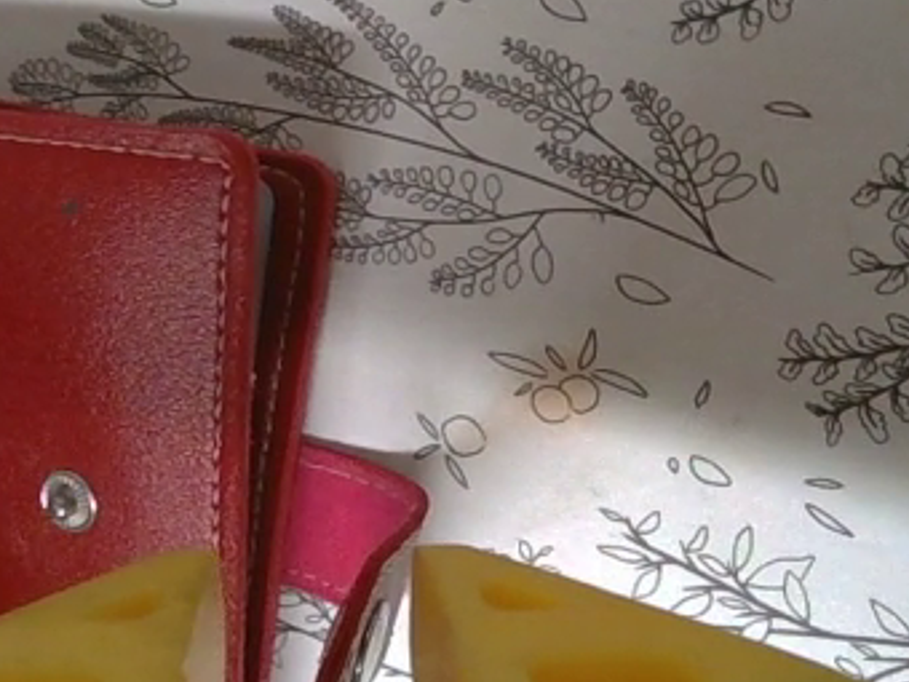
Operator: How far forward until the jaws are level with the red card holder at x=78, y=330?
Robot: roughly 46 mm
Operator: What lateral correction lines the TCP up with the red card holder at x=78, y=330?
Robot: left by 30 mm
